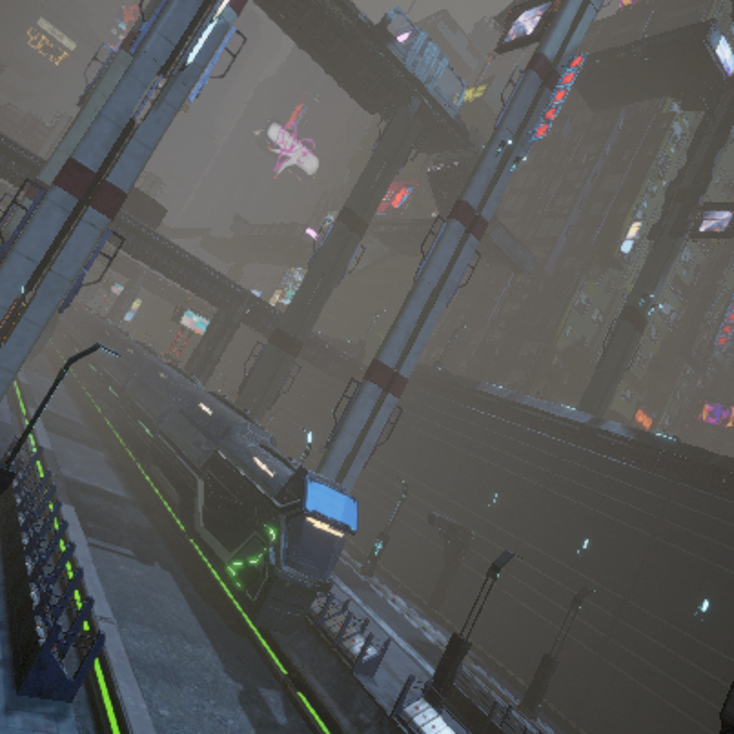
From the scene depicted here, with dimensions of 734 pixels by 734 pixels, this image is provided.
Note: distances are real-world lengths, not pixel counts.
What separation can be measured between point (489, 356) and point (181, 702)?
145ft

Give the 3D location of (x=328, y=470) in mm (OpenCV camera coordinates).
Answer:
(-1836, 4702, 27194)

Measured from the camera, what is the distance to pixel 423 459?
41361mm

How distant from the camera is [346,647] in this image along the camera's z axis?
20.2m

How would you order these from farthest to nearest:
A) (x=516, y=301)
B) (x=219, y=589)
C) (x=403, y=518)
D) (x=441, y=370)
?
(x=516, y=301), (x=441, y=370), (x=403, y=518), (x=219, y=589)

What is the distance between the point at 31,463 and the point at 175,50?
50.4 ft

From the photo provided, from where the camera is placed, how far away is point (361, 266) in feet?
222

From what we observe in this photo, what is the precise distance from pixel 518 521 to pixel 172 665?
2317cm

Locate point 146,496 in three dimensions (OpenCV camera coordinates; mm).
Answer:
(-11238, 6496, 29281)

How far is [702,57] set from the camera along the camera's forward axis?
40.7 metres

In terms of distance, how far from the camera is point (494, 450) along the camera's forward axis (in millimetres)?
37392

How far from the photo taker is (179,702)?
47.4ft

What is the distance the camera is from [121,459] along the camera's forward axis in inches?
1315

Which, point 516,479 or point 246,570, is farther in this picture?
point 516,479

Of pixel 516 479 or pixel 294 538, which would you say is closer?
pixel 294 538

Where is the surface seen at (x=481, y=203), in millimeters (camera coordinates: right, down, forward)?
(5764, -8411, 29682)

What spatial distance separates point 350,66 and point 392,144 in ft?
20.6

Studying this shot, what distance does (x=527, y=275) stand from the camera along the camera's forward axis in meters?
55.9

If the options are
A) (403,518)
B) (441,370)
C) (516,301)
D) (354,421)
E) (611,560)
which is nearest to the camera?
(354,421)

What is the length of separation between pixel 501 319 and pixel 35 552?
4730cm

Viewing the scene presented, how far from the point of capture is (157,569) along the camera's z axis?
70.0 ft

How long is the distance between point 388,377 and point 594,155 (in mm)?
40770

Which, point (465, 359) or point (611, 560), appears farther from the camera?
point (465, 359)
